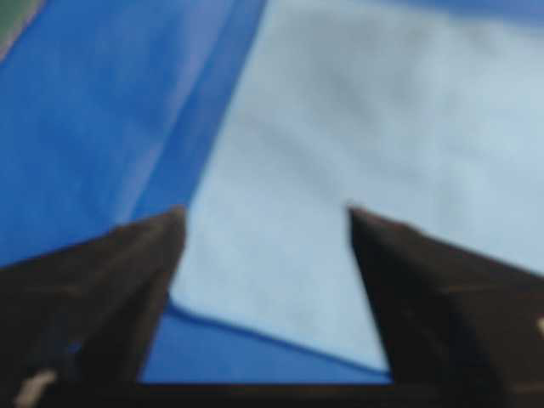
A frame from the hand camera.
The z-distance from the camera to the surface at (301,65) is 15 in.
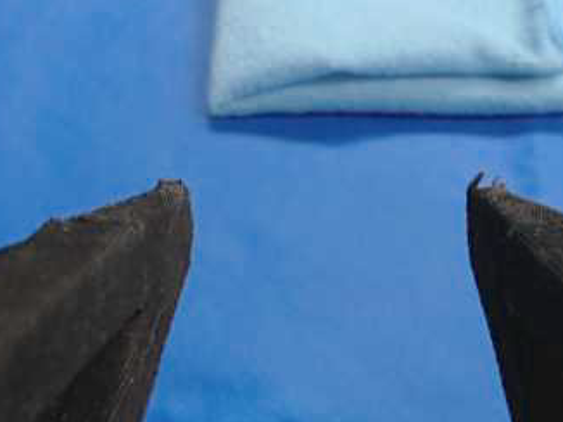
The z-distance from the camera to the surface at (296,251) is 15 in.
